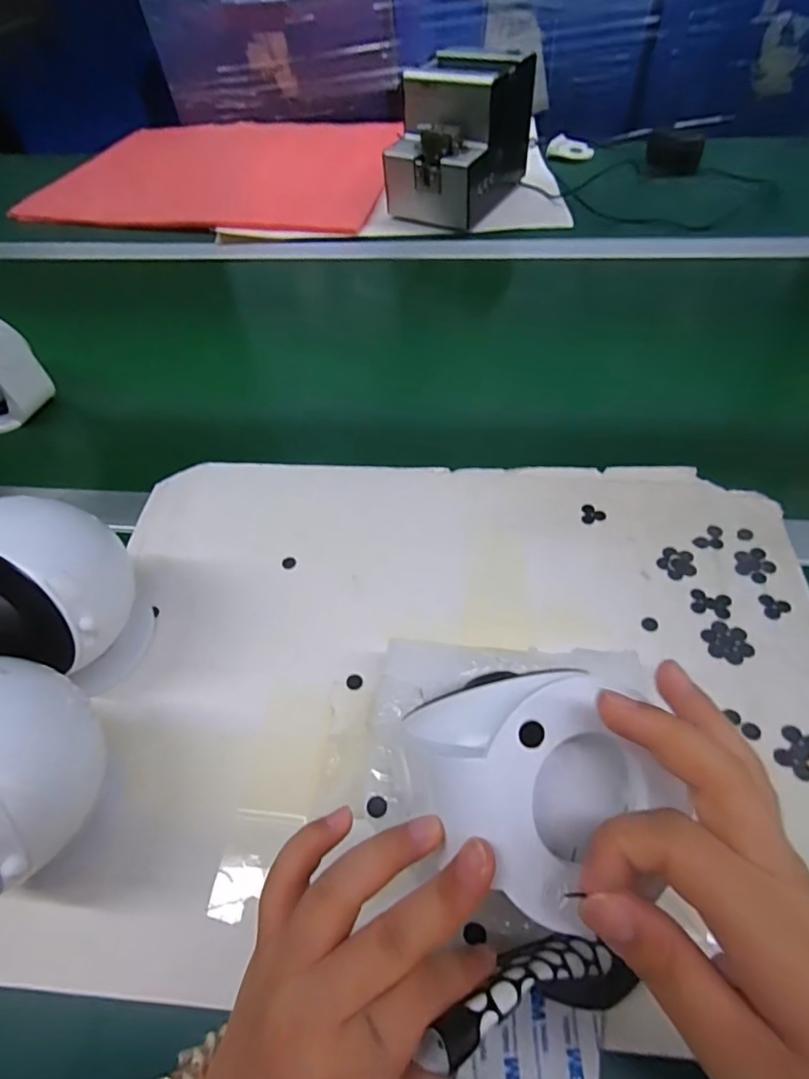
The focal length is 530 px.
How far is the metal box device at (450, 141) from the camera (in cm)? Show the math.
Edges: (458, 51), (458, 232)
True size ≈ 24.4 cm
Size in the image = 232 - 51 = 181 px
Depth = focal length * true size / size in the image = 530 * 24.4 / 181 = 71.4 cm
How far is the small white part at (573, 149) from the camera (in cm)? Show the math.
Edges: (547, 145), (594, 154)
True size ≈ 7.6 cm
Size in the image = sqrt((594 - 547)^2 + (154 - 145)^2) = 48 px
Depth = focal length * true size / size in the image = 530 * 7.6 / 48 = 83.9 cm
